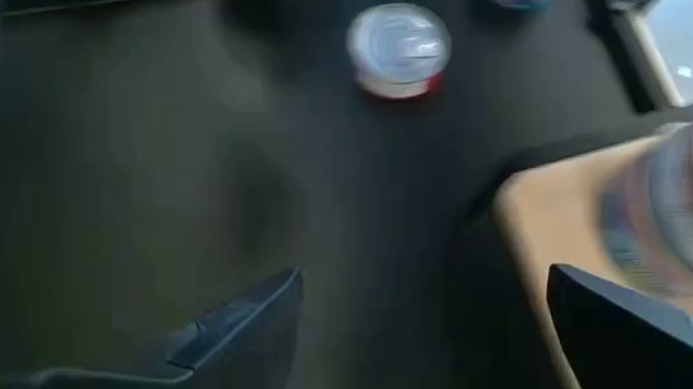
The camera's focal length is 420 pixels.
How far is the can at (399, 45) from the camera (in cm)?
39.8
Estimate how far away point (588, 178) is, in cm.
23.6
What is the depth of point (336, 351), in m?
0.348
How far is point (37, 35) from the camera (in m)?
0.406
